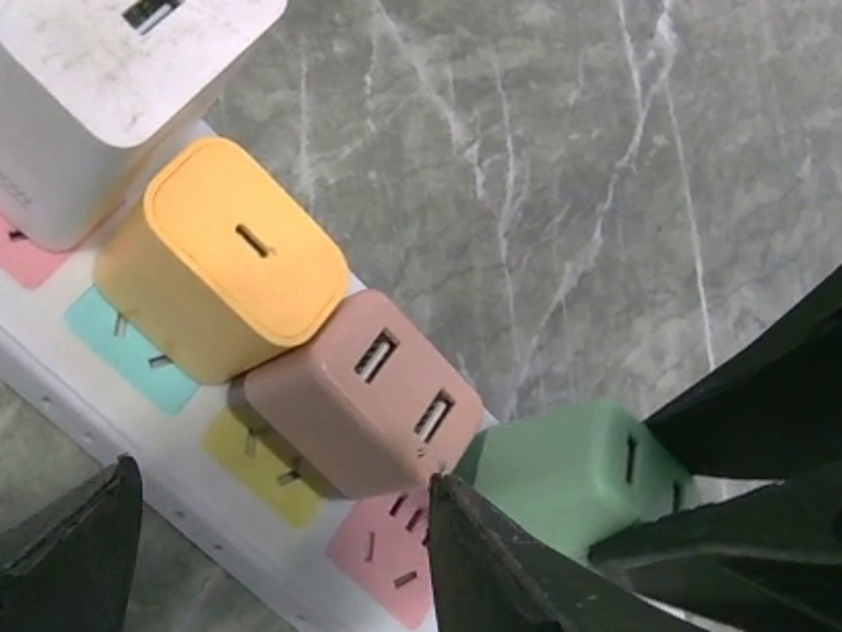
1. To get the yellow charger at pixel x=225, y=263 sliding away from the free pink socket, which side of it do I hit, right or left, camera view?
right
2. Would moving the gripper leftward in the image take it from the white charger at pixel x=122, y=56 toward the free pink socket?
no
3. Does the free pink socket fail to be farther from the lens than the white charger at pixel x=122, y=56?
no
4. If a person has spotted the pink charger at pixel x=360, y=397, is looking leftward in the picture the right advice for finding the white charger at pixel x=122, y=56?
yes
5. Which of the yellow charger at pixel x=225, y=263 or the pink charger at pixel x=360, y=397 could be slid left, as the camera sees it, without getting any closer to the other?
the yellow charger
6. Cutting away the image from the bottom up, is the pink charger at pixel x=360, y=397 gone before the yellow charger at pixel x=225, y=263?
yes
